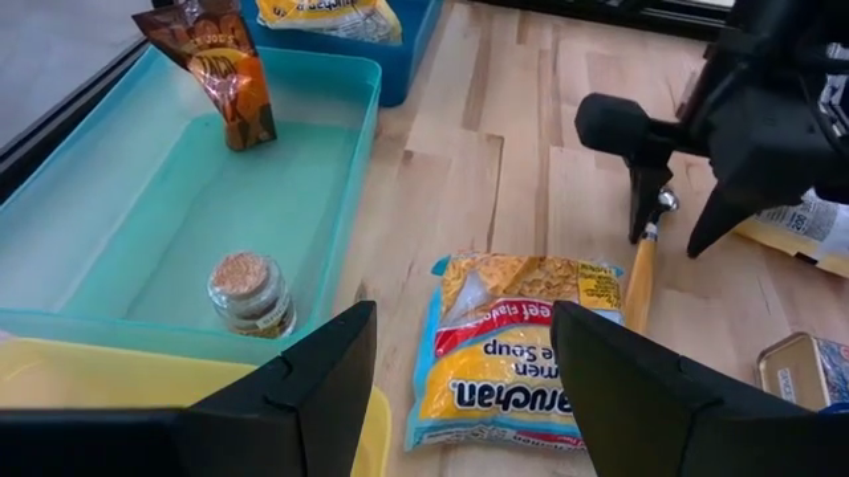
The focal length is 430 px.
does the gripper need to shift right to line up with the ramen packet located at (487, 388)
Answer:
yep
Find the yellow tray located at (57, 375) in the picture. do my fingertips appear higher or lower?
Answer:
higher
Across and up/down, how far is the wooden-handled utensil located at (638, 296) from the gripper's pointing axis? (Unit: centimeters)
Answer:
14.1 right, 8.6 down
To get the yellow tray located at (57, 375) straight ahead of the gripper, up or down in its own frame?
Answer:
down
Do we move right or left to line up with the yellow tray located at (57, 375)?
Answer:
left
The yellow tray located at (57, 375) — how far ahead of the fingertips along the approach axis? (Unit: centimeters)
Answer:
7.4
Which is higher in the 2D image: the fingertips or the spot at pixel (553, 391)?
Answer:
the fingertips
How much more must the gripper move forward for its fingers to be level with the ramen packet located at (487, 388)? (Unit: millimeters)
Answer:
82
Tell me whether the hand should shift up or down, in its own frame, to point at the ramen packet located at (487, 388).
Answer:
down
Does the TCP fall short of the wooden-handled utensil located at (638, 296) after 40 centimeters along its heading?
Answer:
nope
